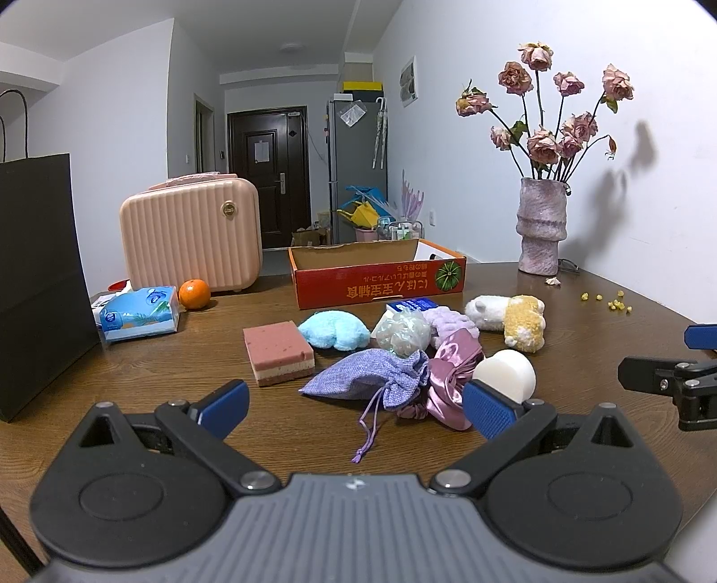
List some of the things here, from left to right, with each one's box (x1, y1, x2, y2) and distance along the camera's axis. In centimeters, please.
blue tissue pack: [99, 287, 179, 343], 46.5 cm
pink suitcase: [120, 174, 263, 291], 61.4 cm
orange fruit: [178, 279, 211, 310], 58.0 cm
red cardboard box: [289, 239, 466, 309], 58.2 cm
light blue plush toy: [298, 310, 370, 351], 42.6 cm
purple drawstring pouch: [299, 349, 429, 463], 29.6 cm
crumpled clear plastic bag: [375, 310, 432, 358], 40.0 cm
blue tissue pack: [387, 297, 438, 313], 52.1 cm
pink satin pouch: [397, 328, 484, 431], 33.1 cm
lavender plush toy: [422, 306, 479, 349], 40.6 cm
white and yellow plush: [465, 296, 545, 353], 40.2 cm
white round object: [472, 349, 536, 404], 28.2 cm

